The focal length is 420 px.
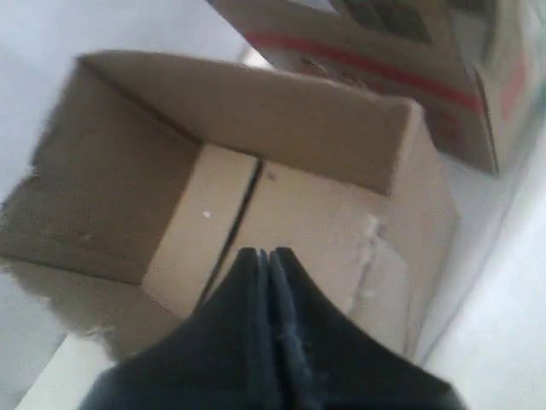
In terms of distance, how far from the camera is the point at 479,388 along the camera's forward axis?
0.33m

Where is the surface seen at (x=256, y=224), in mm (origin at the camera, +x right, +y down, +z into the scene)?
(-17, 43, 470)

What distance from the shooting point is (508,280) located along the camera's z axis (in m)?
0.34

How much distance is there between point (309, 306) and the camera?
8.5cm

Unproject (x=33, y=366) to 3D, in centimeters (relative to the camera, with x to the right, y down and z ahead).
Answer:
(-30.3, 22.9, 54.0)

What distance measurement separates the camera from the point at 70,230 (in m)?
0.42

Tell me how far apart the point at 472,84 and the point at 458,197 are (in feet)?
0.52

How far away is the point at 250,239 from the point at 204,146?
142 millimetres

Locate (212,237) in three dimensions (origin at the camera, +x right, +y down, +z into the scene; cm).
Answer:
(-6.9, 6.0, 48.9)

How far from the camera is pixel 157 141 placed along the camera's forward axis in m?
0.47

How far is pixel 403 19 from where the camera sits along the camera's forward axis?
229 mm

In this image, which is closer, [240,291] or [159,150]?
[240,291]

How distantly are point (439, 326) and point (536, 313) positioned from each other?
7.1cm

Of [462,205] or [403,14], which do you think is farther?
[462,205]

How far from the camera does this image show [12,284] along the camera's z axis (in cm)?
45.7

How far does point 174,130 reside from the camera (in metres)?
0.49

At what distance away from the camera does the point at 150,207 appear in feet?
1.62

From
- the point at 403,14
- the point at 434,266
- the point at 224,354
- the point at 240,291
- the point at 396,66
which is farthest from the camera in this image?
the point at 434,266

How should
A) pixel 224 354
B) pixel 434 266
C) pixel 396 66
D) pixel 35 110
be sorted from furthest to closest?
pixel 35 110 → pixel 434 266 → pixel 396 66 → pixel 224 354

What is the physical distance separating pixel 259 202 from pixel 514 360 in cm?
27.5

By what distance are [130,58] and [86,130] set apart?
0.10 meters

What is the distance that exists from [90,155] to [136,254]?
0.14m

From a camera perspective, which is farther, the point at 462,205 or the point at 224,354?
the point at 462,205
